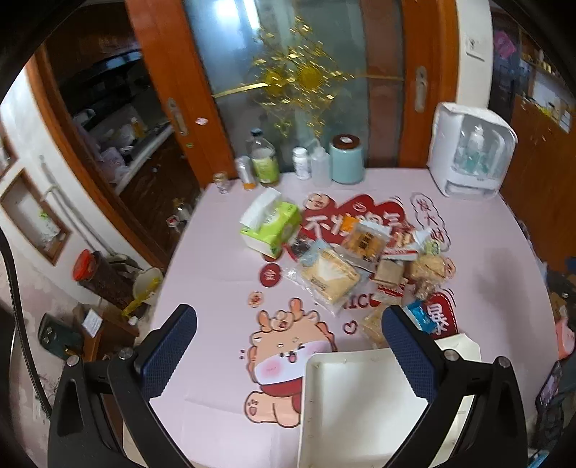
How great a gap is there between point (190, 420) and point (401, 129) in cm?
101.0

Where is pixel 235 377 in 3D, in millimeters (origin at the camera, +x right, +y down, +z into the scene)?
(-103, 270, 380)

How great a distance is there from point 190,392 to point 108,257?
134.6cm

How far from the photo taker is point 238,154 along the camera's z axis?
739 mm

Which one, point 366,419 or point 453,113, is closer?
point 366,419

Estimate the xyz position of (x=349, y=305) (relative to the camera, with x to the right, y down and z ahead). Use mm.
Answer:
(132, 130, 439)

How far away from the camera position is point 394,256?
0.421 meters

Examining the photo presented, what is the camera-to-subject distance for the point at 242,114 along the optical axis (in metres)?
0.624

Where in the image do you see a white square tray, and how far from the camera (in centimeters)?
[360, 407], 30.6 centimeters

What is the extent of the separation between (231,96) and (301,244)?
510mm

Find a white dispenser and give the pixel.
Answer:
[472,151]

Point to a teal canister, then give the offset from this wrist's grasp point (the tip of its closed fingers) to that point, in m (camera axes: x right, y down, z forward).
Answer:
[347, 158], offset (0.179, -0.283, 0.465)

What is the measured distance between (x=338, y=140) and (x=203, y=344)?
0.653 metres

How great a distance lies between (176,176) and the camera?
163.1 centimetres

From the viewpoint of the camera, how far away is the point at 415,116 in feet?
1.790

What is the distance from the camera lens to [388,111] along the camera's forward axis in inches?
22.64

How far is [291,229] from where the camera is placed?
561mm

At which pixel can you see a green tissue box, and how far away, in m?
(270, 230), 0.513 m

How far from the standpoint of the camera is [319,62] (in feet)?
1.538

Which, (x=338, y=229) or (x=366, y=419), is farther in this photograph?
(x=338, y=229)
